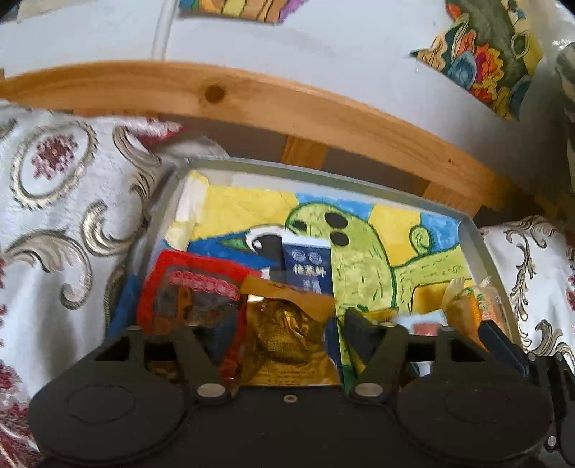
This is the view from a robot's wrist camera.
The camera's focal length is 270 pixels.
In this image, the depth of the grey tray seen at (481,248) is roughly 277 mm.
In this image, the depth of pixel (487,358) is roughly 63 mm.
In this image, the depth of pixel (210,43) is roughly 238 mm.
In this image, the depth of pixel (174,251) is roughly 192 mm.
